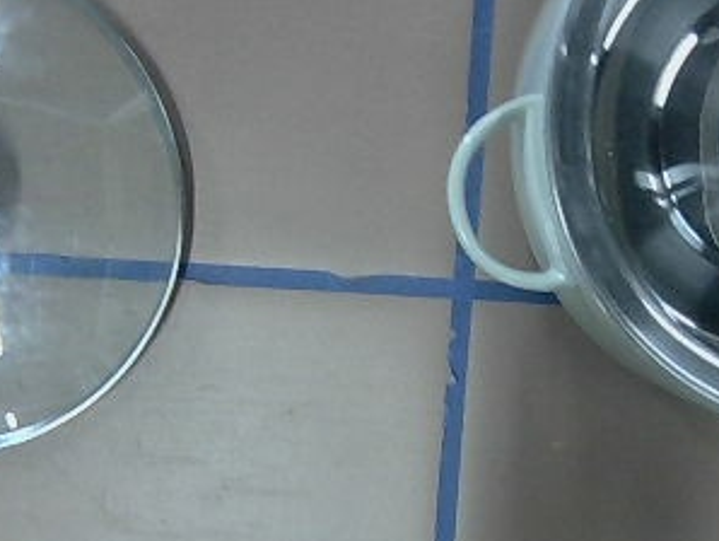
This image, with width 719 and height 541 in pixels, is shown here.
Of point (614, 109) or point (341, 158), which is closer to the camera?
point (614, 109)

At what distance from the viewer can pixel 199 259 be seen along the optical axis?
0.539m

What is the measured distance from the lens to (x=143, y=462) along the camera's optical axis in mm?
546

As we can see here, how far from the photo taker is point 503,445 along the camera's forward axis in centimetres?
53.2

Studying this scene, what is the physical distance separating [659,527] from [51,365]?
0.300 m

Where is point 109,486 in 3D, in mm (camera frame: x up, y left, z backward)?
(-104, 119, -548)

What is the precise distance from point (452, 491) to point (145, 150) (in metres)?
0.214

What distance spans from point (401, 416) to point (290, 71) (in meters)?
0.168

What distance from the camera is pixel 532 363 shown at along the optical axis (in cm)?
52.9

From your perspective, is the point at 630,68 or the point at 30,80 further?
the point at 30,80

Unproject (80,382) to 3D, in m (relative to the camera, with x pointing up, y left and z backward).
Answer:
(-0.054, 0.131, -0.545)

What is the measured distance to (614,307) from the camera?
1.280 feet

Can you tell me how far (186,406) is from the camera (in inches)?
21.39

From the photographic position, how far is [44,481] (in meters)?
0.550

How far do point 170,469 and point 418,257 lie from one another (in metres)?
0.156

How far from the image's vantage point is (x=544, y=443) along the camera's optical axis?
0.530 m

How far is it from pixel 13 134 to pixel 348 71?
157mm

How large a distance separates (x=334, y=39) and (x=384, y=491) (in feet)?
0.696

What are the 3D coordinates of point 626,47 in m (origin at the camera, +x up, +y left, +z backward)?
(0.090, -0.108, -0.458)

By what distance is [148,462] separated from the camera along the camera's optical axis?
1.791 feet
